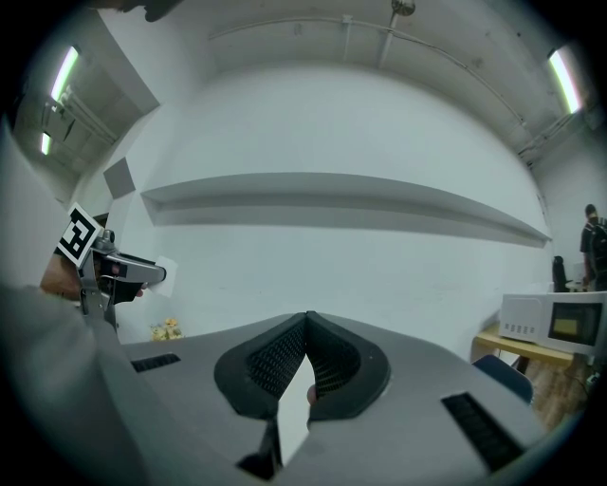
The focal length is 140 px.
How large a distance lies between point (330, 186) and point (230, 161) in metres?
0.41

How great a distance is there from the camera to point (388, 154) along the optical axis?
48.0cm

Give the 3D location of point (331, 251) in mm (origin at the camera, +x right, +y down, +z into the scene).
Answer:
(108, 35, 567)

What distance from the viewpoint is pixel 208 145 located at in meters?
0.52

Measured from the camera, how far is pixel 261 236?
1.922 feet

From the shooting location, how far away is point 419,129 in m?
0.53

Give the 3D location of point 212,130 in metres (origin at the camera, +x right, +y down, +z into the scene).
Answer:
(-0.469, -0.572, 0.547)

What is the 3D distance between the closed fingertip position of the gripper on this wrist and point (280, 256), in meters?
0.47

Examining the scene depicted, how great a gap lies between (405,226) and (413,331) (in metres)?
0.48

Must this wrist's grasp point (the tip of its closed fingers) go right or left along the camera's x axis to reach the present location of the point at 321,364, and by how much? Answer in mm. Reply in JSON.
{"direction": "right", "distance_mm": 19}

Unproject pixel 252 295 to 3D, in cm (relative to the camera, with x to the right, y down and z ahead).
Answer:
(-21.0, 21.5, 54.1)

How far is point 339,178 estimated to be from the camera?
0.49m

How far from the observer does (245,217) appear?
60.4cm

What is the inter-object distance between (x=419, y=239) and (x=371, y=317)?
41.8cm

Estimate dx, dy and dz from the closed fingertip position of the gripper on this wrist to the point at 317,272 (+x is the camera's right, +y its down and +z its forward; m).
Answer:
(0.056, 0.067, 0.446)

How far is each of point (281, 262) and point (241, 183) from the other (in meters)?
0.36

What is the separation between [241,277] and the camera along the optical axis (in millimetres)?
556

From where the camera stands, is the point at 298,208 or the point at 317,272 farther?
the point at 298,208

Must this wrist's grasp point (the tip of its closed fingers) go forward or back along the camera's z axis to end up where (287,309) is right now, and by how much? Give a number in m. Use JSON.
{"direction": "forward", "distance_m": 0.421}

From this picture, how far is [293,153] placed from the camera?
48.3 centimetres

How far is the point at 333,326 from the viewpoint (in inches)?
3.33

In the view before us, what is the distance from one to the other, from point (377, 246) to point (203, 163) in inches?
32.56

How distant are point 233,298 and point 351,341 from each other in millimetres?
599
